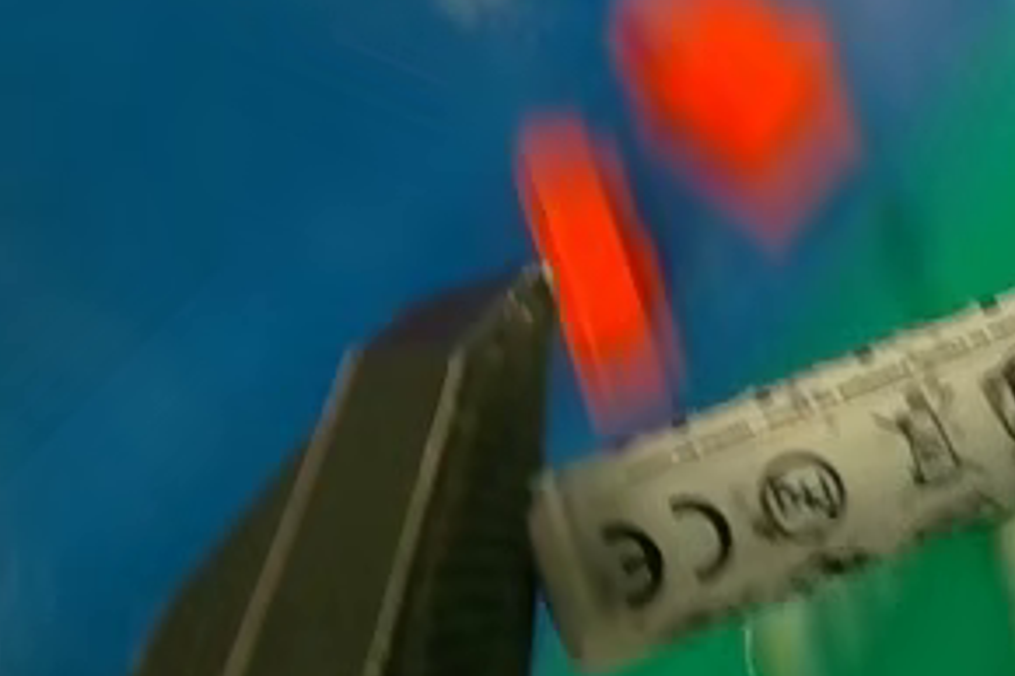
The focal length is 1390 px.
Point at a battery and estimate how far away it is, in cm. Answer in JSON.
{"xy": [939, 429], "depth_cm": 9.1}
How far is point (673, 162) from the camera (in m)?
0.210
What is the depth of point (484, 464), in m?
0.079
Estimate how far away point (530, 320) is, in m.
0.096
